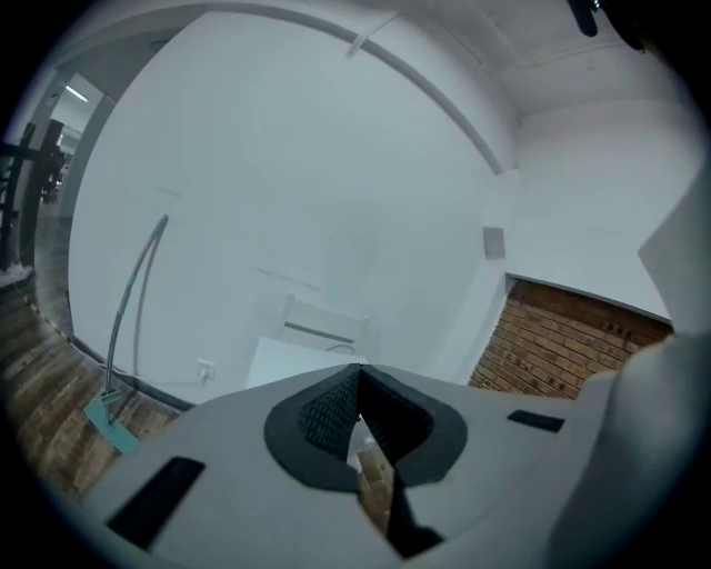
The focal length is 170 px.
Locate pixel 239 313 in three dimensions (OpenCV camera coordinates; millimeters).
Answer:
(-444, 117, 551)

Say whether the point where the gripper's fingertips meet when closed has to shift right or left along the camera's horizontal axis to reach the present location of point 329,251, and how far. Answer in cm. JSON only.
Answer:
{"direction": "left", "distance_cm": 11.3}

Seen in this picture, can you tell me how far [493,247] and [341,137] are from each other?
1078mm

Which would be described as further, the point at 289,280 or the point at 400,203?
the point at 400,203

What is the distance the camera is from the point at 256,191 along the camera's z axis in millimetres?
483

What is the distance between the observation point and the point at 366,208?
0.628 m

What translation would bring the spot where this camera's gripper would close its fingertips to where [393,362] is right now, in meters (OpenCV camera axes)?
(0.194, 0.389, 0.756)

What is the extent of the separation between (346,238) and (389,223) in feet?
0.655

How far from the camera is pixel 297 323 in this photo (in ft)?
2.048

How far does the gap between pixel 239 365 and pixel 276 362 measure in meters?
0.309

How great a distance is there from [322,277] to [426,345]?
734mm

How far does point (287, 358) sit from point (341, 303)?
295 mm

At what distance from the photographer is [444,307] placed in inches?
36.10

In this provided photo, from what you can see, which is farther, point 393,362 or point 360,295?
point 393,362

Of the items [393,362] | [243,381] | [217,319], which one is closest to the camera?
[217,319]

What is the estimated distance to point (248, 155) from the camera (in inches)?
17.19

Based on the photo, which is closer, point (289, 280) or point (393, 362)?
point (289, 280)

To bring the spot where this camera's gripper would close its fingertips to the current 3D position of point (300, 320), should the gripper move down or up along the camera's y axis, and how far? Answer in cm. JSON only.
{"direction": "down", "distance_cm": 9.4}

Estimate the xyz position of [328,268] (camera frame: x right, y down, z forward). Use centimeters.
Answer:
(-11.1, -5.6, 63.3)

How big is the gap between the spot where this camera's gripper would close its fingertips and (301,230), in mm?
558

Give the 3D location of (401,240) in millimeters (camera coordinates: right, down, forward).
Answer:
(195, -188, 716)

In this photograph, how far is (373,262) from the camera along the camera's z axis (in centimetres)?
69.3

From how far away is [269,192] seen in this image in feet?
1.639

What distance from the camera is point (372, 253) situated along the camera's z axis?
68.2 centimetres

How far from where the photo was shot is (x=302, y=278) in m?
0.609

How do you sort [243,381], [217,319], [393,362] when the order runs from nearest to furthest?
1. [217,319]
2. [243,381]
3. [393,362]

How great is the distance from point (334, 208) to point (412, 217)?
354 mm
